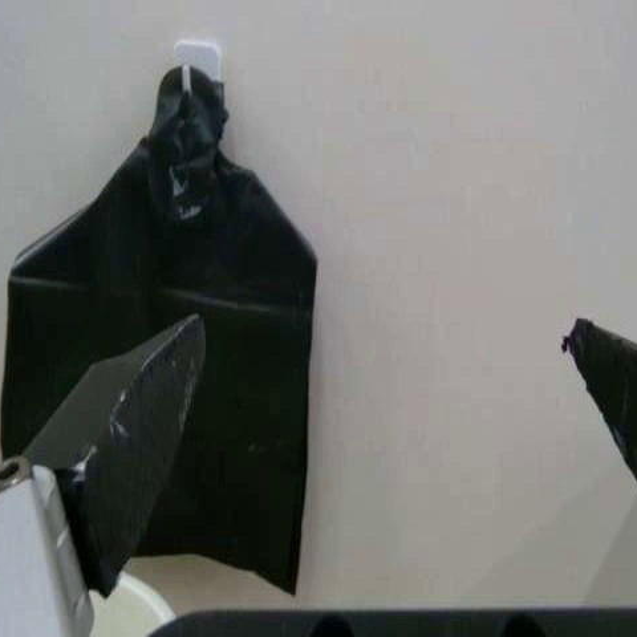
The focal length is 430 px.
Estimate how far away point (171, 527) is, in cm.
51.5
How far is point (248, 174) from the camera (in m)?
0.432
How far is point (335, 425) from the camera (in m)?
0.522
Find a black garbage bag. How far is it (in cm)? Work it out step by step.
Position in the image: (182, 238)
Opposite edges: (8, 316), (311, 334)
Size in the image = sqrt((311 - 8)^2 + (334 - 316)^2) = 304 px
True size ≈ 29.8 cm
Depth = focal length * true size / size in the image = 430 * 29.8 / 304 = 42.2 cm
